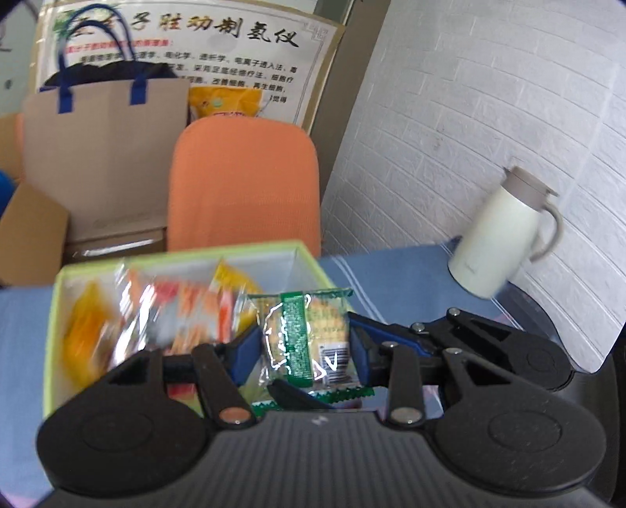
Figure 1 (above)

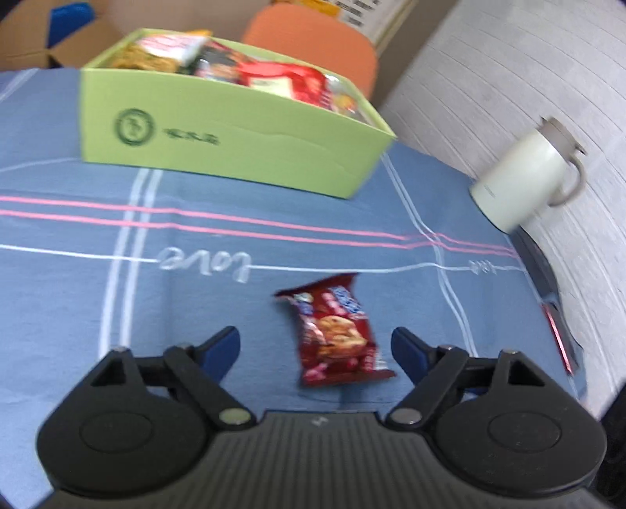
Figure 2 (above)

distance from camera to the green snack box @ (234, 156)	23.3 cm
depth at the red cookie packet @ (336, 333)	17.6 cm
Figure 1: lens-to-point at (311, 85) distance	85.6 cm
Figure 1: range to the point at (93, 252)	53.8 cm
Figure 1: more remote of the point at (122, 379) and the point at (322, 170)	The point at (322, 170)
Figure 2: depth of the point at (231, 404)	6.4 cm
